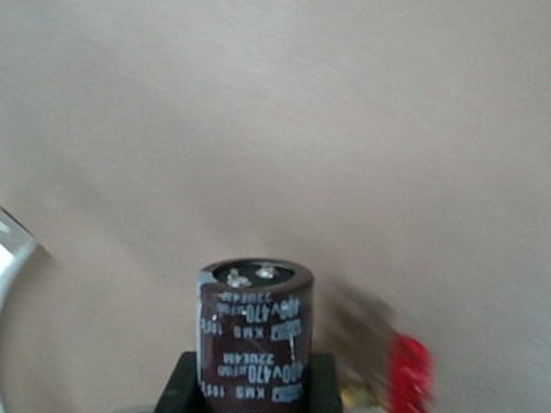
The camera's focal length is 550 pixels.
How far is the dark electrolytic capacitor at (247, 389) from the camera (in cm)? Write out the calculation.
Actual span: about 2.6 cm
Edges: (201, 389), (306, 389)
Span in pixels = 306 - 201 = 105 px
Depth = focal length * actual span / span in pixels = 550 * 2.6 / 105 = 13.6 cm
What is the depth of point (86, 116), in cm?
23.0
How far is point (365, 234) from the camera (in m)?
0.225
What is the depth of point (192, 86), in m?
0.225
